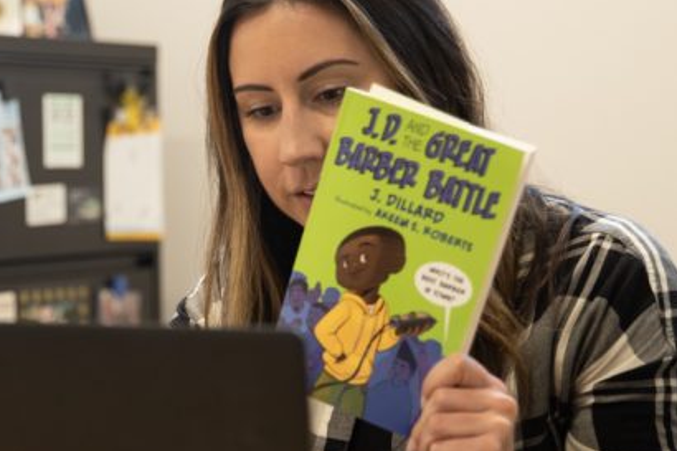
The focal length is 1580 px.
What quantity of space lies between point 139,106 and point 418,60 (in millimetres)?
1691

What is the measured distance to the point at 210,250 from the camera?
1.80 metres

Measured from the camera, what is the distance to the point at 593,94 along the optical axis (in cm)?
325

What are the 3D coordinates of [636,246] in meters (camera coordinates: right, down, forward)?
(0.28, 0.02, 1.53)

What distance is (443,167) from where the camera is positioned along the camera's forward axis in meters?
1.16

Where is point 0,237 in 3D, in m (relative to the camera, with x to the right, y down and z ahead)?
(-0.63, 0.02, 2.90)

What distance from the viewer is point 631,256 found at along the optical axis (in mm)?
1518

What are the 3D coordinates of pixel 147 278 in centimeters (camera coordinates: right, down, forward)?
(-40, 11, 327)

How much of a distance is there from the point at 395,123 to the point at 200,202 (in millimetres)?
2535

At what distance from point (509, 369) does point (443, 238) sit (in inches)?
14.1

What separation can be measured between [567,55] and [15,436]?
8.16 ft

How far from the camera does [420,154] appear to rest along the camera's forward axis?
1.18 meters

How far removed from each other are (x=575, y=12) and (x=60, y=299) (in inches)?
46.9

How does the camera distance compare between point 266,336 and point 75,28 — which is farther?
point 75,28

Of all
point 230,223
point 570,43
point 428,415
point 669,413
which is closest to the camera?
point 428,415

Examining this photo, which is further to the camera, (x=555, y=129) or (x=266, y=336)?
(x=555, y=129)

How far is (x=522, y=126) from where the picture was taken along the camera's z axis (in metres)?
3.31

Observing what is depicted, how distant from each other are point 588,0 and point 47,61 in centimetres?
110

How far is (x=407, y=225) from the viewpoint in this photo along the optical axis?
3.92ft

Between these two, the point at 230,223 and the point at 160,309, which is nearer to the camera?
the point at 230,223

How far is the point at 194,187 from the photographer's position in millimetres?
3696

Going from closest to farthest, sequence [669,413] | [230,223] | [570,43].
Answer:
[669,413], [230,223], [570,43]

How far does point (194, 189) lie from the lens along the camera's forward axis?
3.70 metres
